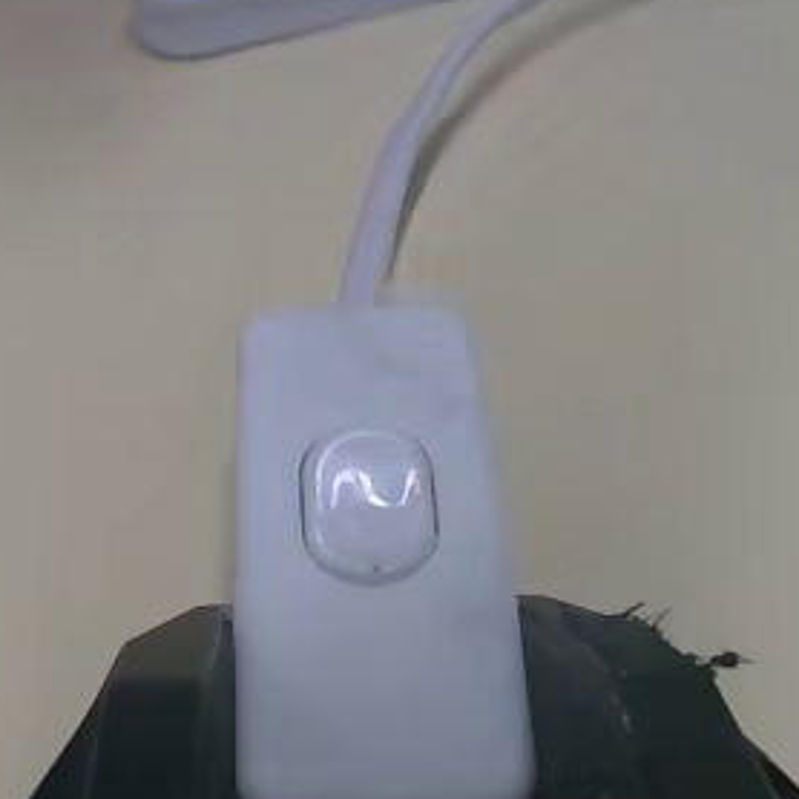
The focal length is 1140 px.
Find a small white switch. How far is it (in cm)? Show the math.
Position in the image: (369, 561)
Endpoints: (304, 514), (435, 501)
Apparent size = sqrt((435 - 304)**2 + (514 - 501)**2) = 132 px
True size ~ 1.0 cm
Distance = focal length * true size / apparent size = 1140 * 1.0 / 132 = 8.6 cm
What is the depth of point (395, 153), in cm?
13.8
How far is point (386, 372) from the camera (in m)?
0.099
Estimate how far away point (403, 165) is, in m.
0.137
